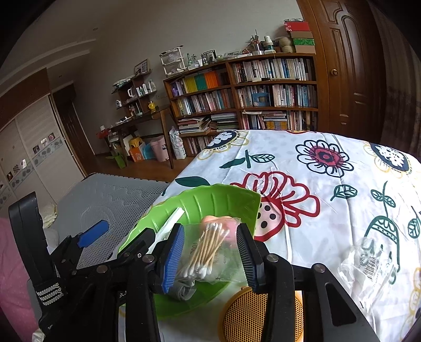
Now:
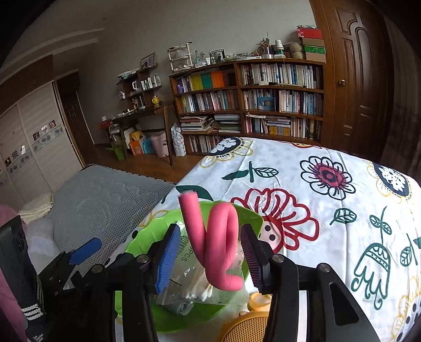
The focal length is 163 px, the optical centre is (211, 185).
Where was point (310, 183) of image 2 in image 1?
[306, 164]
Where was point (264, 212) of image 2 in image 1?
[263, 193]
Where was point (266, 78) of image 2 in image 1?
[259, 74]
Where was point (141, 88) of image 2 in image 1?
[137, 94]
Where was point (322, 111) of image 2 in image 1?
[317, 102]
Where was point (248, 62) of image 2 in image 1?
[240, 60]
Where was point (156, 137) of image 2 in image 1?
[155, 142]
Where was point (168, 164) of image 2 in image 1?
[169, 168]
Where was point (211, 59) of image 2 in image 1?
[203, 60]
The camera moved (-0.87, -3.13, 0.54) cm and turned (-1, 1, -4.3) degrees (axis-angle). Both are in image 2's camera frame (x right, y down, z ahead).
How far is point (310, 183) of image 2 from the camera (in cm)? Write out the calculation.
Same point in image 1: (306, 164)
Lens distortion: too large to triangulate
Depth ≈ 30.7 cm
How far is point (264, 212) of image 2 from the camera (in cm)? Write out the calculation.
Same point in image 1: (263, 193)
Lens distortion: small
Corrected for the turn = (263, 193) rotated by (1, -1, 4.3) degrees = (259, 194)
Disparity in y = 194 - 212 = -18 px
Pixels from centre = 194 - 185 = 9 px
Depth = (focal length · move down - pixels from centre · move ahead) / disparity = (163 · (-3.13) - 9 · 0.54) / (-18) = (-510.19 - 4.86) / (-18) = -515.05 / (-18) = 28.6 cm
